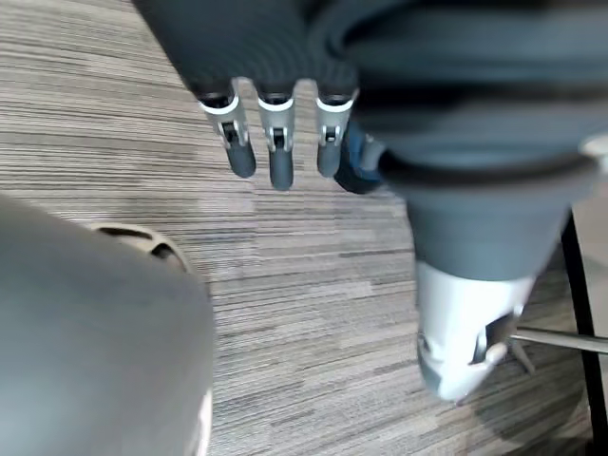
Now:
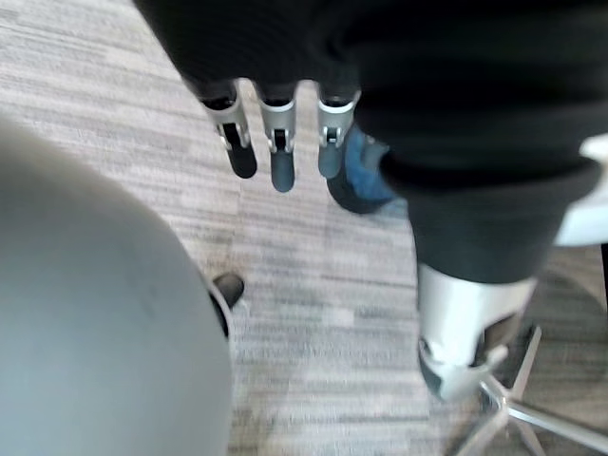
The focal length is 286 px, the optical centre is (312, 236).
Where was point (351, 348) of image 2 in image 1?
[374, 313]
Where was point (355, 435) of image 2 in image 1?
[389, 383]
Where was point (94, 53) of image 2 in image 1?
[72, 63]
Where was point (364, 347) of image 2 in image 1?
[384, 310]
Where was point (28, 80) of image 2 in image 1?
[7, 102]
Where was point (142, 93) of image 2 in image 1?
[133, 102]
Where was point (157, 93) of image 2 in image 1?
[149, 100]
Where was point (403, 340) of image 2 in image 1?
[413, 297]
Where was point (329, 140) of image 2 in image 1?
on the gripper
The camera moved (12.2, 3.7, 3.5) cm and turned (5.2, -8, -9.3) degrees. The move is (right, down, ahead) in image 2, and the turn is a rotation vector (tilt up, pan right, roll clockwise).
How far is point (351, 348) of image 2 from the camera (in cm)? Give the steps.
Same point in image 1: (374, 313)
Lens distortion: small
Without the rotation = (374, 313) rotated by (-5.2, 8, 9.3) degrees = (403, 358)
Parallax in x = 403 - 351 = 52 px
Pixels from centre = 403 - 312 = 91 px
Depth = (focal length * move right - pixels from centre * move ahead) / parallax = (286 * 12.2 - 91 * 3.5) / 52 = (3489.2 - 318.5) / 52 = 3170.7 / 52 = 61.0 cm
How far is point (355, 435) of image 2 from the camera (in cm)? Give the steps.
Same point in image 1: (389, 383)
Lens distortion: small
Without the rotation = (389, 383) rotated by (-5.2, 8, 9.3) degrees = (409, 440)
Parallax in x = 409 - 355 = 54 px
Pixels from centre = 409 - 312 = 97 px
Depth = (focal length * move right - pixels from centre * move ahead) / parallax = (286 * 12.2 - 97 * 3.5) / 54 = (3489.2 - 339.5) / 54 = 3149.7 / 54 = 58.3 cm
